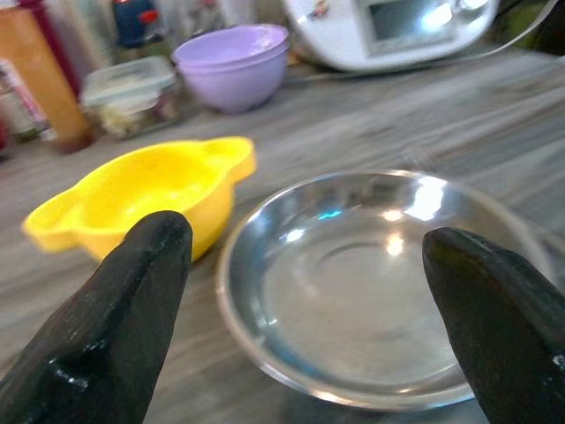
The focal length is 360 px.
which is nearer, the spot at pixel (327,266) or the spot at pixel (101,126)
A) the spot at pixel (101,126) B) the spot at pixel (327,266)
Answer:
B
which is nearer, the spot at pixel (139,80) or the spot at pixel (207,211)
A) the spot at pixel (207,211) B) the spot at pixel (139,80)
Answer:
A
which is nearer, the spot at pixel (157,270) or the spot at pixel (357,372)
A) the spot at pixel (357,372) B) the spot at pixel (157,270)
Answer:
B
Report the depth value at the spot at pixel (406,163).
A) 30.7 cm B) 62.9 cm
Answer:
A
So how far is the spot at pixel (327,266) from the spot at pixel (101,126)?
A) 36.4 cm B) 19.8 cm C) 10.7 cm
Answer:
A
